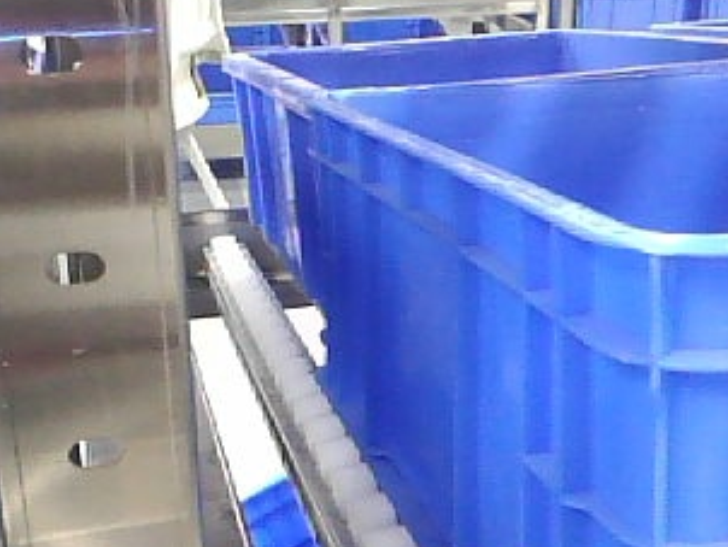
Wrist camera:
Measured from the camera, the point at (x=415, y=220) is 45.2 cm away.
The depth of the point at (x=468, y=432) exceeds that of the point at (x=20, y=160) by 16.1 cm.
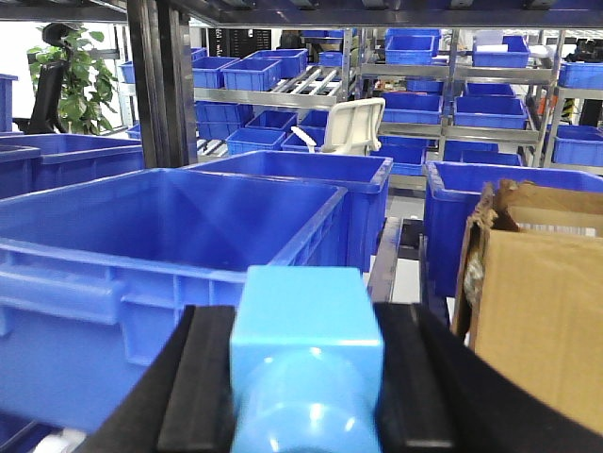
Measured from the camera, the point at (x=331, y=204) is 57.0 cm away.
